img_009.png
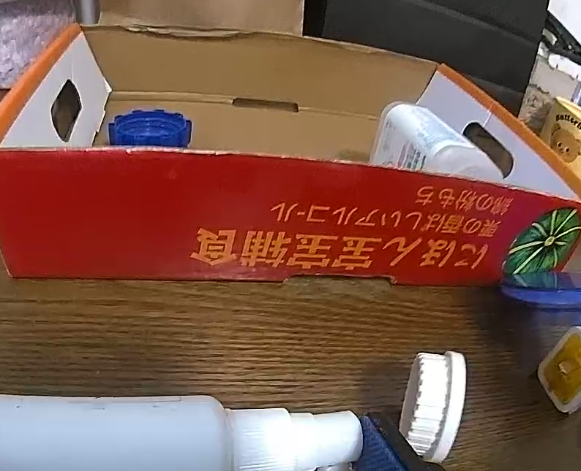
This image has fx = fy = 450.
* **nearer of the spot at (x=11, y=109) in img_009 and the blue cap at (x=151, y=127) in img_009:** the spot at (x=11, y=109) in img_009
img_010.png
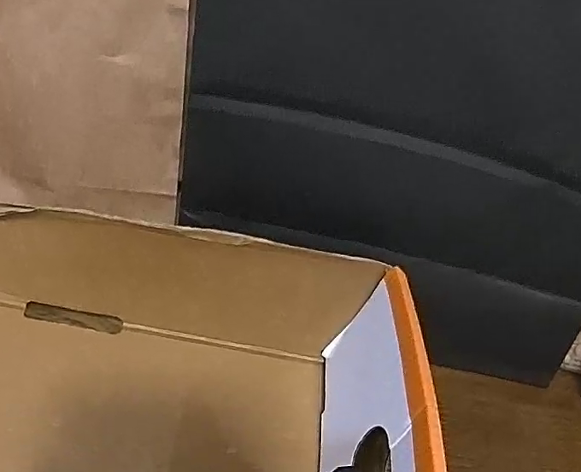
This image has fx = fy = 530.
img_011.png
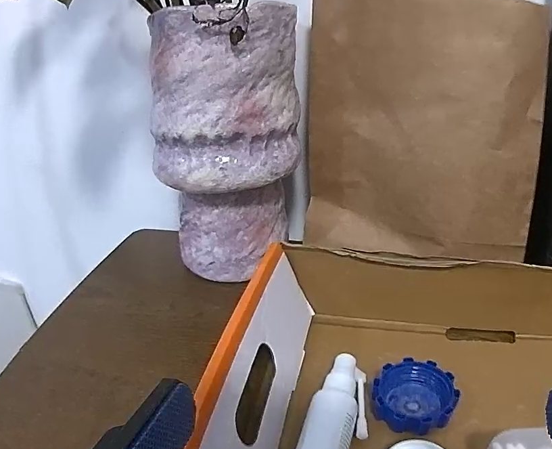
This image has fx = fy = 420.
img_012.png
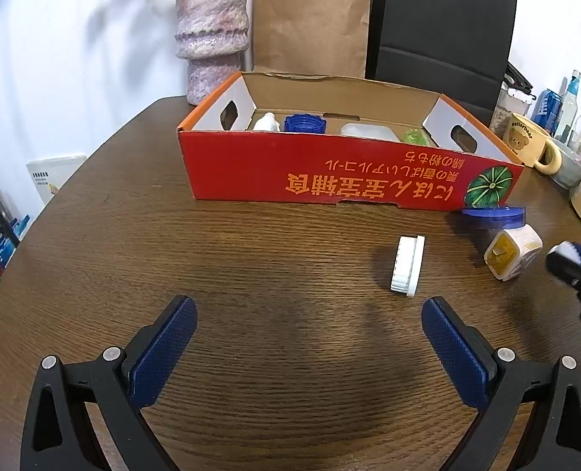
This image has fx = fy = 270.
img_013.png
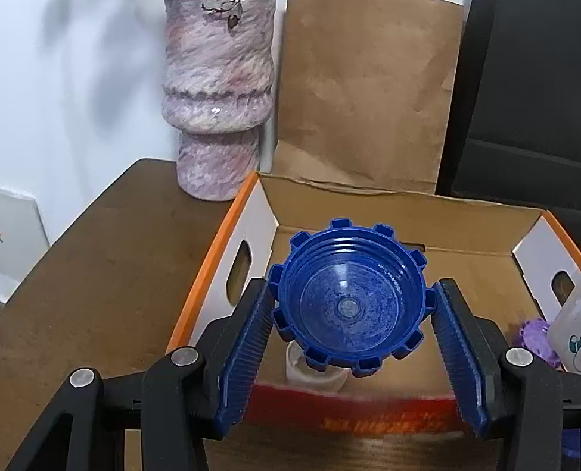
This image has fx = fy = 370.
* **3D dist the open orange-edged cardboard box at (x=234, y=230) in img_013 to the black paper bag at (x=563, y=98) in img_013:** 14 inches
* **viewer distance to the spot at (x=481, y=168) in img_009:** 9 inches
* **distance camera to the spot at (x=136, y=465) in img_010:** 8 inches
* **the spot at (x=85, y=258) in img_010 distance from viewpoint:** 10 inches
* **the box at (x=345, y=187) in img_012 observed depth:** 8 inches
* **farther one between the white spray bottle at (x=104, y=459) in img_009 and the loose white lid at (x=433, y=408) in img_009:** the loose white lid
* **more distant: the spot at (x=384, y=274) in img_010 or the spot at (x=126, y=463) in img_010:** the spot at (x=384, y=274) in img_010
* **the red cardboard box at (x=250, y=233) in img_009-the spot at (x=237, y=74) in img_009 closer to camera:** the red cardboard box at (x=250, y=233) in img_009
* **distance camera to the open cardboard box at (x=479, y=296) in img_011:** 11 inches
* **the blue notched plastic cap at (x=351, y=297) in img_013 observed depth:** 5 inches
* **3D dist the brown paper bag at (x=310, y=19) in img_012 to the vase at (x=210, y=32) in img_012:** 6 inches
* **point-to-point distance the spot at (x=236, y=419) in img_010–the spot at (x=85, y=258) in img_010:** 4 inches
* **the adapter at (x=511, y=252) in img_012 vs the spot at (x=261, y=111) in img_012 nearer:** the adapter at (x=511, y=252) in img_012
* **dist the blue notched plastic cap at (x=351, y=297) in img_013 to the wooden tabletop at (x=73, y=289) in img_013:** 12 inches
